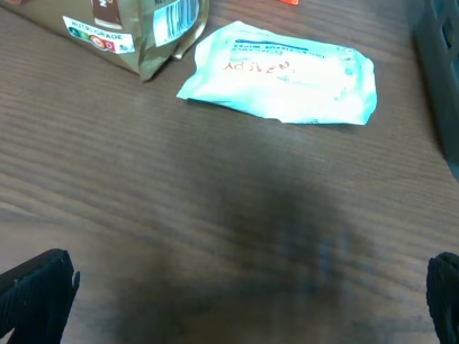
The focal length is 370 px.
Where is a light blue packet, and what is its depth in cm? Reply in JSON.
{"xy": [294, 80], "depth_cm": 23.4}
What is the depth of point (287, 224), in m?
0.209
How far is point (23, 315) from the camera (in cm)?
7.7
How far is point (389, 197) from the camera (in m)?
0.227
